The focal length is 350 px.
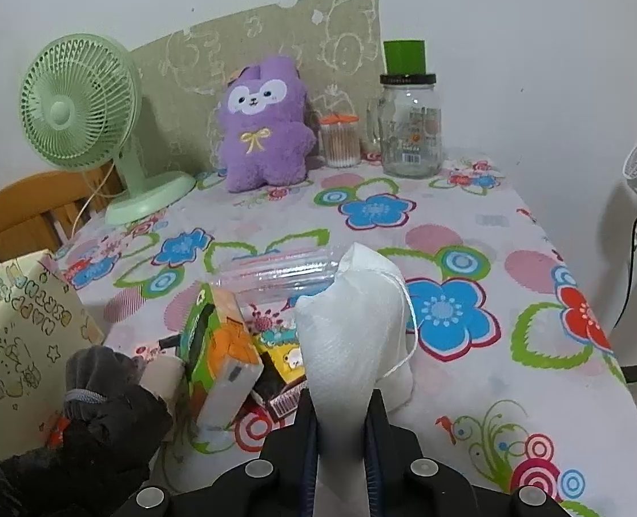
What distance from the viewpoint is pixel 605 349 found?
17.5 cm

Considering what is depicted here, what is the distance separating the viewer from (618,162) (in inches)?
18.72

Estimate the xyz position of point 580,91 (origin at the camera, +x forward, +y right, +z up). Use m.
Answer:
(0.432, 0.439, 0.315)

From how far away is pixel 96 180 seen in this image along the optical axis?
62.7 cm

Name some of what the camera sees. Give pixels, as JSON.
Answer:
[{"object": "white mesh pouch", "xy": [356, 321]}]

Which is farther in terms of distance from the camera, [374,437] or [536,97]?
[536,97]

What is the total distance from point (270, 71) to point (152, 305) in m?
0.391

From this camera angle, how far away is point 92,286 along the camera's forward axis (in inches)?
13.82

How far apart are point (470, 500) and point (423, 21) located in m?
0.590

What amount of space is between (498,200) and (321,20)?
386 mm

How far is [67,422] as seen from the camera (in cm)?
19.1

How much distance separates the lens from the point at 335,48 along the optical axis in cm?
49.2

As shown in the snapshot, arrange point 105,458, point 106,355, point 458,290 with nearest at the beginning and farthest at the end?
point 105,458 → point 106,355 → point 458,290

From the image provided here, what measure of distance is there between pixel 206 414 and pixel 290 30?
0.553 m

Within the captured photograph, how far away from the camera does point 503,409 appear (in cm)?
16.0

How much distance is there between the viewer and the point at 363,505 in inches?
5.16

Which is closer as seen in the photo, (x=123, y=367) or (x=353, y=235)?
(x=123, y=367)

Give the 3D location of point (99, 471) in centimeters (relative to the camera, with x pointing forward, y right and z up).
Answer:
(10.1, -9.0, -8.0)
